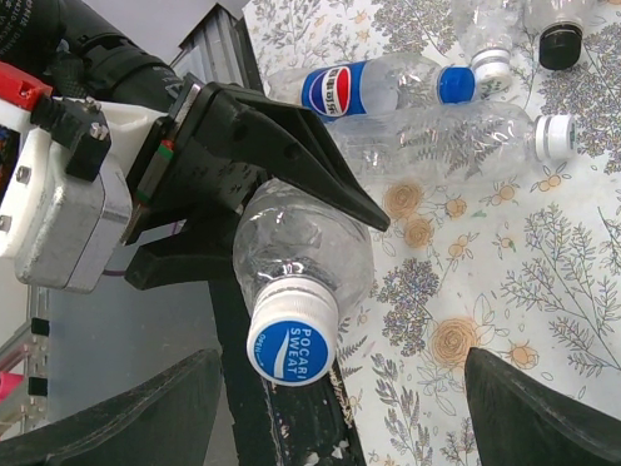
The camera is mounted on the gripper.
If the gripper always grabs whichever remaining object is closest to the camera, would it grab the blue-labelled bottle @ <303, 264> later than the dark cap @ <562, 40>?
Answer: No
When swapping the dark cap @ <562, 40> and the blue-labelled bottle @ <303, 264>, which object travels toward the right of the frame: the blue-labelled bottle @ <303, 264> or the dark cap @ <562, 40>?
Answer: The blue-labelled bottle
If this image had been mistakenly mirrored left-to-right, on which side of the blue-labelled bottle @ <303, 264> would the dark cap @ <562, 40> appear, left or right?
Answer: Left
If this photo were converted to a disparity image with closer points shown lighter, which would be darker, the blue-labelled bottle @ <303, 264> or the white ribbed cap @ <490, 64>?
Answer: The white ribbed cap
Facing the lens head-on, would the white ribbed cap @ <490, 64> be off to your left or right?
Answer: Left
